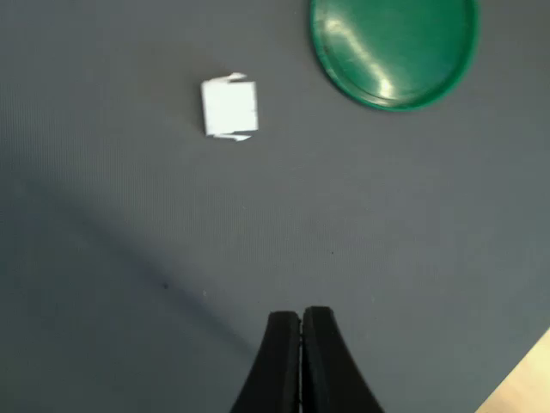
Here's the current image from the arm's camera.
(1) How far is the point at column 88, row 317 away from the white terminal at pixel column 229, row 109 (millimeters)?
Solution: ~121 mm.
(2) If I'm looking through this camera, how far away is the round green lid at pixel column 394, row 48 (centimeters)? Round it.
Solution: ~27 cm.
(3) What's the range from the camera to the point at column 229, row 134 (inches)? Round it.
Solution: ~10 in.
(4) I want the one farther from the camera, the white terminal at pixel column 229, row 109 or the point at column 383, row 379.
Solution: The point at column 383, row 379.
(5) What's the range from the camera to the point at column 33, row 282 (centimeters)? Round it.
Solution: ~25 cm.
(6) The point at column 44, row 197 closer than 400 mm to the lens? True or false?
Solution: True.
